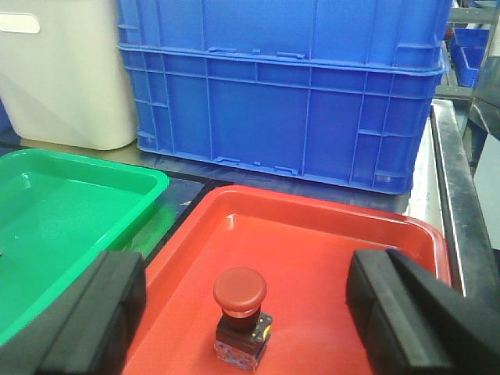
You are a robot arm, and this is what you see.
What depth would a depth sensor at the camera report for the red button?
Along the camera's viewing axis, the red button is 0.272 m out.
Grasp planning: width of the red button?
From the image, the width of the red button is estimated at 0.036 m.
distance from the red tray near (298, 240) to the red button near (240, 288)?
The red tray near (298, 240) and the red button near (240, 288) are 0.168 m apart.
